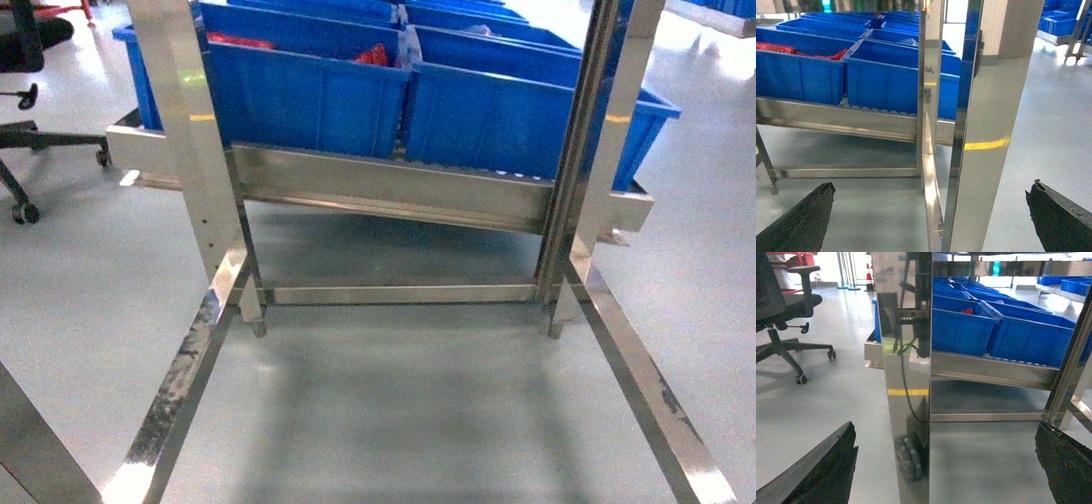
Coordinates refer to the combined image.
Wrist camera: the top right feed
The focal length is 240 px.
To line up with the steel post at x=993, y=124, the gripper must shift right.
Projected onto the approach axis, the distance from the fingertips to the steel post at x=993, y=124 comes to 0.09m.
